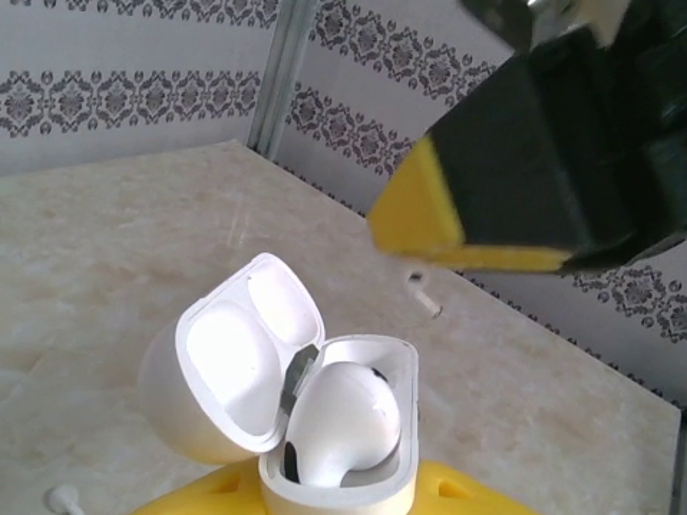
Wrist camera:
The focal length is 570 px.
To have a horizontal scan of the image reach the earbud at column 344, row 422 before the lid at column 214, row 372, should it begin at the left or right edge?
right
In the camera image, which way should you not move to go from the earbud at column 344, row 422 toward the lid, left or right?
right
